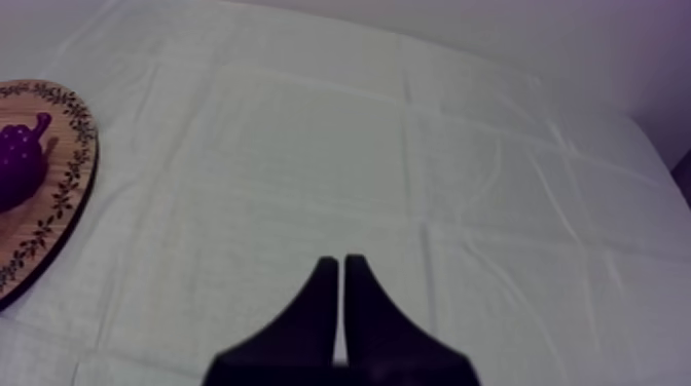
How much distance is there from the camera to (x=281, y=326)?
0.072 meters

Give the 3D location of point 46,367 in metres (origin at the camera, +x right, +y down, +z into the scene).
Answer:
(-0.209, 0.116, 0.191)

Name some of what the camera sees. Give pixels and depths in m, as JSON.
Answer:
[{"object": "board", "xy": [51, 221], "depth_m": 0.257}]

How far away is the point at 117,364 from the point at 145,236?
4.17 inches

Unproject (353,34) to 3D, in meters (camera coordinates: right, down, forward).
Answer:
(-0.006, -0.240, 0.565)

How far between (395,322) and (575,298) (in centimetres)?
33.8

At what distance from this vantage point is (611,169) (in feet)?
1.675

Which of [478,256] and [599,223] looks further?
[599,223]

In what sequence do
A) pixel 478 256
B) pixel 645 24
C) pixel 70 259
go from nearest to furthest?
pixel 70 259, pixel 478 256, pixel 645 24

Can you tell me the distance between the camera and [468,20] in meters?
0.585

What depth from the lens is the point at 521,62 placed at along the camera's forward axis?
2.057 feet

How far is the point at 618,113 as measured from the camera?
662 millimetres

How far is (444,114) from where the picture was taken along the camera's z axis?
483mm

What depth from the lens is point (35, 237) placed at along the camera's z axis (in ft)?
0.796

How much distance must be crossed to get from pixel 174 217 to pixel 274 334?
26.6 centimetres

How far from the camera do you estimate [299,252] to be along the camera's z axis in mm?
304

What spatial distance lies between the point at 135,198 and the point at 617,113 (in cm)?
80.6
